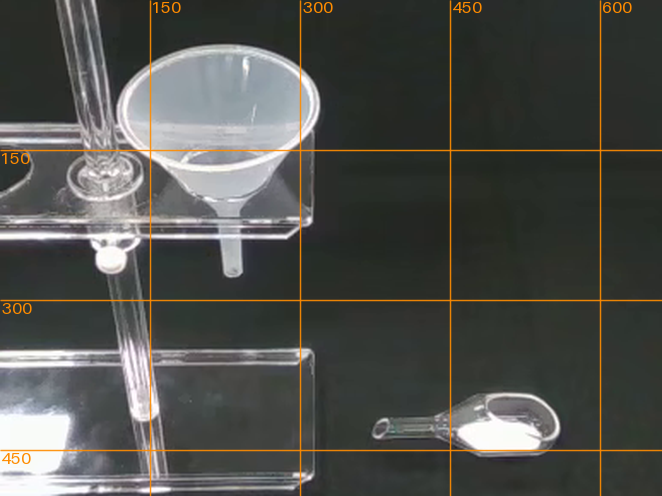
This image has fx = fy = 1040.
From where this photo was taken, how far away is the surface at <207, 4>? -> 97.2 centimetres
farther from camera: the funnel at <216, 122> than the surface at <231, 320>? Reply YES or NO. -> NO
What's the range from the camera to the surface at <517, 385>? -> 64.0 centimetres
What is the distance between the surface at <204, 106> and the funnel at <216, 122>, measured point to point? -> 0.9 centimetres
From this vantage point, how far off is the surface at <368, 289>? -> 69.8 centimetres
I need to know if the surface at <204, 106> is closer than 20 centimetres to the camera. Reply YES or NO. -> NO
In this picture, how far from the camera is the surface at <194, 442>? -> 60.5 centimetres
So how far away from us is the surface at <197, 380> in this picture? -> 63.8 centimetres
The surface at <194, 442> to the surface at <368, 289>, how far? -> 16.2 centimetres
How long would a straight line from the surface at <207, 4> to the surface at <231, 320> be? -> 40.7 centimetres
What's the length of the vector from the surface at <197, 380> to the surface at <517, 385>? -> 19.4 centimetres
